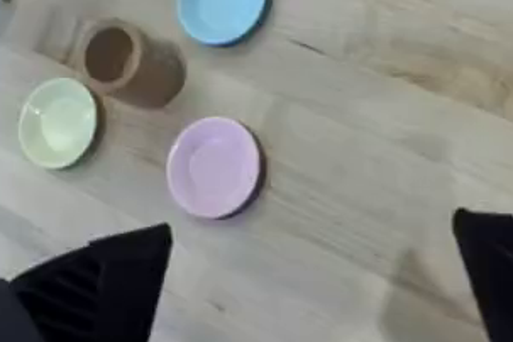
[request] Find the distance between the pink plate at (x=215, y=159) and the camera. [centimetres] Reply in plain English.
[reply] Looking through the camera, the pink plate at (x=215, y=159) is about 48.2cm away.
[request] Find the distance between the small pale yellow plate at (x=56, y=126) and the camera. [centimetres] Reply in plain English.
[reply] Looking through the camera, the small pale yellow plate at (x=56, y=126) is about 53.8cm away.
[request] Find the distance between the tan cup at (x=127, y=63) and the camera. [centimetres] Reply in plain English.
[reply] Looking through the camera, the tan cup at (x=127, y=63) is about 49.3cm away.
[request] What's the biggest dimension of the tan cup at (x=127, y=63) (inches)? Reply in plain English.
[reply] The actual length of the tan cup at (x=127, y=63) is close to 3.3in.
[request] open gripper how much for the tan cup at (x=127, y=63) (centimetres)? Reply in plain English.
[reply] The real-world width of the tan cup at (x=127, y=63) is close to 5.2cm.
